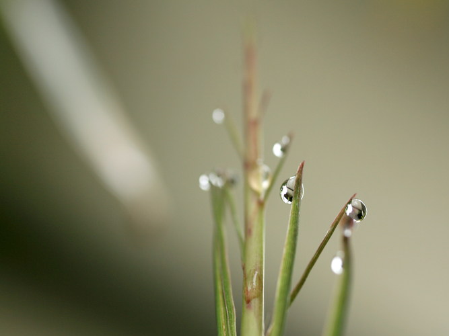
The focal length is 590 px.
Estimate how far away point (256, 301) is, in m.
0.054
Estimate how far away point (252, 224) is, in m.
0.057
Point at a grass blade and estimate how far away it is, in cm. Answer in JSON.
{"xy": [319, 251], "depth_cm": 5.3}
